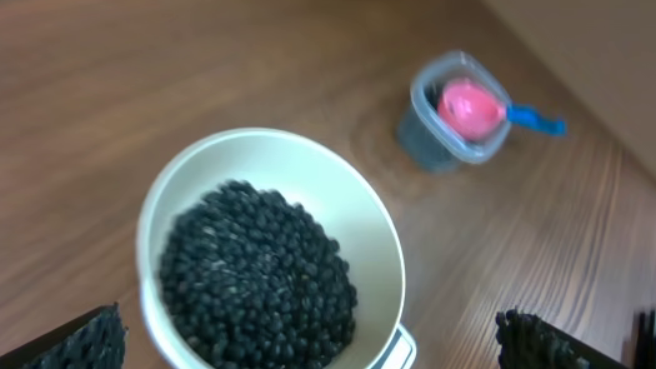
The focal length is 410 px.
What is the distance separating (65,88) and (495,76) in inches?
25.12

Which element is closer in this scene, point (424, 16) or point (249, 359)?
point (249, 359)

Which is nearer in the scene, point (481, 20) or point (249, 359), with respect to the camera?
point (249, 359)

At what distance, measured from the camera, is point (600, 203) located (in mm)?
666

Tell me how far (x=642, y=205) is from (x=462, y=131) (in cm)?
48.0

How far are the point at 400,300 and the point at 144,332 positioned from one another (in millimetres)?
177

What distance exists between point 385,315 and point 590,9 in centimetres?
77.9

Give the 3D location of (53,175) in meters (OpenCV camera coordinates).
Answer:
(-0.206, -0.006, 0.298)

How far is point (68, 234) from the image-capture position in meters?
0.285

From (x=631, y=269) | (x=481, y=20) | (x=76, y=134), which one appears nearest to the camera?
(x=76, y=134)

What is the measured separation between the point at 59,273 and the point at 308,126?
266 millimetres

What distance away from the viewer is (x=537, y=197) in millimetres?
588

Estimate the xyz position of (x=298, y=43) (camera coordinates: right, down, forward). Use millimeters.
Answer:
(-37, -175, 503)

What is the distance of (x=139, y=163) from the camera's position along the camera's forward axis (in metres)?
0.335

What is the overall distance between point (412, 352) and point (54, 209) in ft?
1.015

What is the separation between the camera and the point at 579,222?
23.95 inches

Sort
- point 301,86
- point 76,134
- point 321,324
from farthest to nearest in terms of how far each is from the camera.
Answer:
point 301,86 > point 76,134 > point 321,324

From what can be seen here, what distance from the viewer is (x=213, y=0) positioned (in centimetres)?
46.9

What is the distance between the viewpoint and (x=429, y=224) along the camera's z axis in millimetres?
458

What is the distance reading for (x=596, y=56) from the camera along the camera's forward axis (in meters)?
0.781

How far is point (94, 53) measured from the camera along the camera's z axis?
364mm

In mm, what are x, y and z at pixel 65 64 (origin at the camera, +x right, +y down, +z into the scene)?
(-227, -104, 345)
